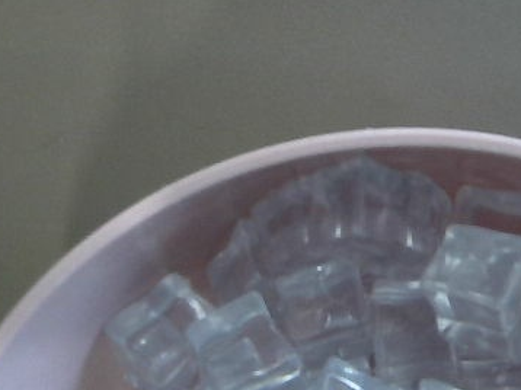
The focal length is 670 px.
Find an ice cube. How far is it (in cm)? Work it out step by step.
Location: (252, 368)
Edge pixels: (205, 382), (285, 341)
Span in pixels = sqrt((285 - 205)**2 + (382 - 341)**2) = 90 px
Actual span ~ 2.2 cm
Distance from the camera = focal length * actual span / span in pixels = 670 * 2.2 / 90 = 16.4 cm
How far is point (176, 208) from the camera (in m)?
0.137
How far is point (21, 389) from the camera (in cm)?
15.0
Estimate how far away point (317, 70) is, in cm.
22.6
